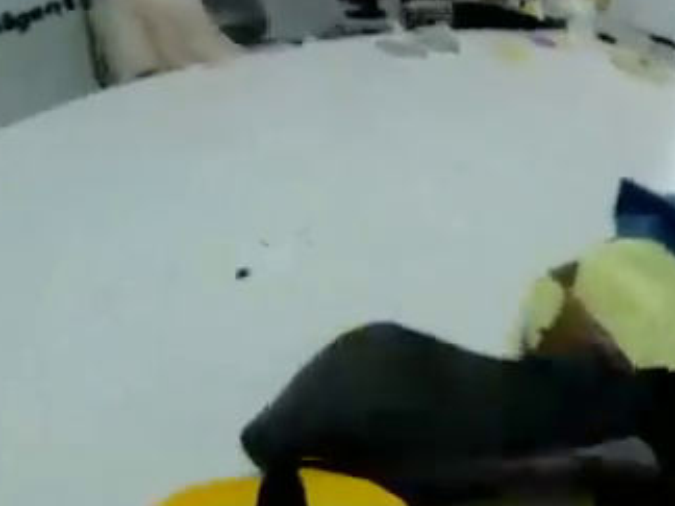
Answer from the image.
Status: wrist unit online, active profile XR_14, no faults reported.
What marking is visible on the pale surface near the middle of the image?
There is a small dark spot on the pale surface.
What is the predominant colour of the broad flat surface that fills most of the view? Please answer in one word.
White
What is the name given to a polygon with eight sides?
A polygon with eight sides is called an octagon.
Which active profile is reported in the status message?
Profile XR_14
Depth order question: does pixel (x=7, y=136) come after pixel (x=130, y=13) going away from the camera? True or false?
false
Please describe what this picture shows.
The picture is a blurry close view of a white surface with a dark, smoothly curved object and a yellow item at the bottom, a pale yellow-green and brown item and a blue item at the right, and assorted clutter along the far edge.
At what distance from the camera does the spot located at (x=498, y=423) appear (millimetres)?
138 mm
